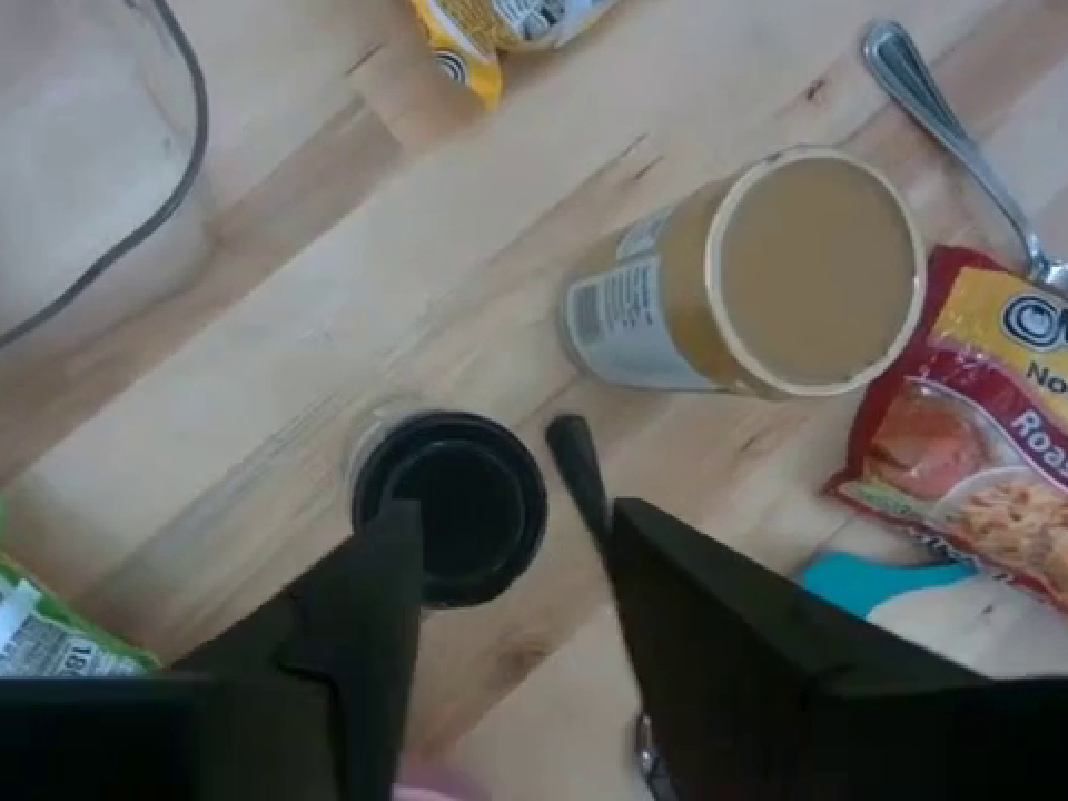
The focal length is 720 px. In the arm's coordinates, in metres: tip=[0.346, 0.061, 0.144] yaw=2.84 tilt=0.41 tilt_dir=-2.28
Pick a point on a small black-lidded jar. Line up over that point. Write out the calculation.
Small black-lidded jar: at (452, 479)
Going straight down, the gripper lands at: (469, 500)
Error right in the picture ≈ -0.004 m
Error up in the picture ≈ 0.005 m
Picture right, in the arm's axes = (cos(yaw), sin(yaw)) = (cos(2.84), sin(2.84)) = (-0.955, 0.297)
Picture up, in the arm's axes = (-sin(yaw), cos(yaw)) = (-0.297, -0.955)
Move = error right × picture right + error up × picture up = -0.004 × (-0.955, 0.297) + 0.005 × (-0.297, -0.955) = (0.002, -0.006) m
Goal = tip + move = (0.346, 0.061) + (0.002, -0.006) = (0.348, 0.055) m
Length of the move = √(0.002² + (-0.006)²) = 0.006 m
Lined up before the move (within 0.02 m)? 0.006 < 0.02, so yes
